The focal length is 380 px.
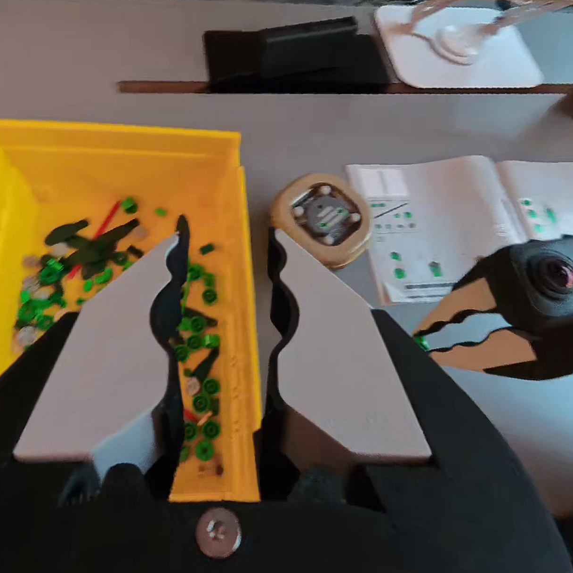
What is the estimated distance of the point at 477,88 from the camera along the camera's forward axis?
576mm

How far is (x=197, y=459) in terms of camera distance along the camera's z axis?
0.314 metres

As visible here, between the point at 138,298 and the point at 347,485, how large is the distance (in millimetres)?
63

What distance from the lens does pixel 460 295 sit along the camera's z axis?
338mm

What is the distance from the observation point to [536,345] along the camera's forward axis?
293 millimetres

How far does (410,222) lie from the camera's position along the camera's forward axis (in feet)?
1.514

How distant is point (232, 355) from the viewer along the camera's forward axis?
30.0cm

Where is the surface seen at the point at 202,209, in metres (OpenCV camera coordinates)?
(-0.092, -0.082, 0.394)

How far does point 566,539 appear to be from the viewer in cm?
36.4

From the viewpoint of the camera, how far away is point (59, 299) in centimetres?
32.1

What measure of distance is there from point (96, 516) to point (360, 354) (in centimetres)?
5.7

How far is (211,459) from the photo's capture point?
318 millimetres

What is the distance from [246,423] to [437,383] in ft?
0.658

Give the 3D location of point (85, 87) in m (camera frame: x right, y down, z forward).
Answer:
(-0.243, -0.239, 0.414)

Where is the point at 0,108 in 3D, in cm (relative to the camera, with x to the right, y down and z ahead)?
(-32.5, -20.1, 37.6)
